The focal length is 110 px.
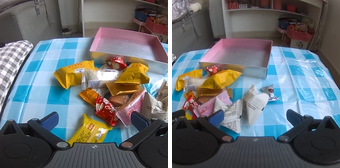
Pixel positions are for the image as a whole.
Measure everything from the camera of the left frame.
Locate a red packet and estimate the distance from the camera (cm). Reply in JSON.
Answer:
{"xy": [107, 111], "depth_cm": 21.0}

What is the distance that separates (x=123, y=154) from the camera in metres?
0.049

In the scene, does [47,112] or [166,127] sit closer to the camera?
[166,127]

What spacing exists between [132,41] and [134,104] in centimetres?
31.7

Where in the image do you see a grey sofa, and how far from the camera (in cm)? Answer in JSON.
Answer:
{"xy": [25, 22], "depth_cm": 39.8}

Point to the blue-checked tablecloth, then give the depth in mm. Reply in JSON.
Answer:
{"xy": [38, 87], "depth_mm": 286}

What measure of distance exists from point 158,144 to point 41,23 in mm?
727

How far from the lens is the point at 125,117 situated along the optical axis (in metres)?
0.193

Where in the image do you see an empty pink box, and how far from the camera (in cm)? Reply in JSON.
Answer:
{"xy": [124, 45], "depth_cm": 38.7}

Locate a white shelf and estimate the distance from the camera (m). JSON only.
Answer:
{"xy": [132, 5], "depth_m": 0.981}

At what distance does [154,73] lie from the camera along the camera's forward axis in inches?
11.38

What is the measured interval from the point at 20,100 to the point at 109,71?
0.795ft

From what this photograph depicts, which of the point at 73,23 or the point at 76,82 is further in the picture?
the point at 73,23

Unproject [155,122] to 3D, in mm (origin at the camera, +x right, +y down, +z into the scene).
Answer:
(62, 34, 79)

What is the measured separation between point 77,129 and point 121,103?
0.106 meters

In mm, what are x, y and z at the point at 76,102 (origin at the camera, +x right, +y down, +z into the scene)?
(-17, 42, 252)

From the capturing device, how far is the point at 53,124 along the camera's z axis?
12.0 cm

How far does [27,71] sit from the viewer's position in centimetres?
33.1

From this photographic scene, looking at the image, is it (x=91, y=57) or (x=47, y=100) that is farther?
(x=91, y=57)

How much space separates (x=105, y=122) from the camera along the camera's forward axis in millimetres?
215

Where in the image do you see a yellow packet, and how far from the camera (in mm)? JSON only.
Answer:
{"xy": [90, 131], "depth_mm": 184}

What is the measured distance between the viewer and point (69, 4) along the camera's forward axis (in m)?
0.952

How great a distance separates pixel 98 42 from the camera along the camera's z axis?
1.327 feet
